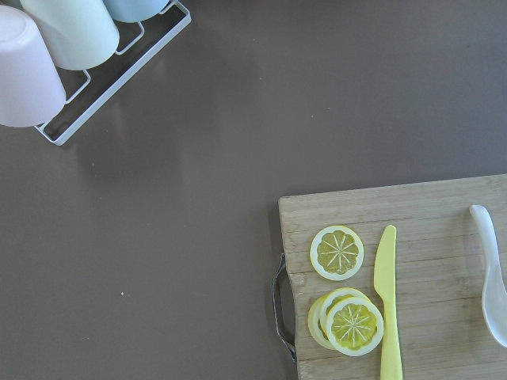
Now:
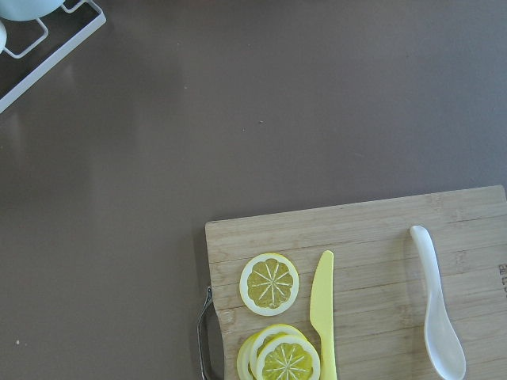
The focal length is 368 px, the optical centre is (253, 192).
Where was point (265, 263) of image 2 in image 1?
[333, 234]
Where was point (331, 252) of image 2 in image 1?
[394, 227]
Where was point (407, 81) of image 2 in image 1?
[468, 70]
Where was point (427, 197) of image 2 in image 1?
[486, 178]
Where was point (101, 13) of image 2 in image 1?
[187, 14]
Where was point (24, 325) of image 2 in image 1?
[127, 280]
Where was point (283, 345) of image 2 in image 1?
[350, 305]
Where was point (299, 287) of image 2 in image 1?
[364, 257]
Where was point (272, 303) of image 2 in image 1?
[339, 269]
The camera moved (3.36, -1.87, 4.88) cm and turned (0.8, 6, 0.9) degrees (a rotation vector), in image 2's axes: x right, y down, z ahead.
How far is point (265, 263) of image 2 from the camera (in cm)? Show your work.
Match in image 1: (333, 234)
Lens distortion: small
Corrected for the turn = (333, 234) rotated by (-0.8, -6, -0.9) degrees = (294, 238)
Parallax in x = 294 - 265 = 29 px
Pixels from centre = 294 - 253 = 41 px
Depth = (focal length · move right - pixels from centre · move ahead) / parallax = (368 · 3.36 - 41 · 4.88) / 29 = (1236.48 - 200.08) / 29 = 1036.4 / 29 = 35.7 cm
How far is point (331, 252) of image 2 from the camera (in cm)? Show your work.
Match in image 1: (394, 227)
Lens distortion: small
Corrected for the turn = (394, 227) rotated by (-0.8, -6, -0.9) degrees = (352, 229)
Parallax in y = 229 - 252 = -23 px
Pixels from centre = 229 - 192 = 37 px
Depth = (focal length · move down - pixels from centre · move ahead) / parallax = (368 · (-1.87) - 37 · 4.88) / (-23) = (-688.16 - 180.56) / (-23) = -868.72 / (-23) = 37.8 cm
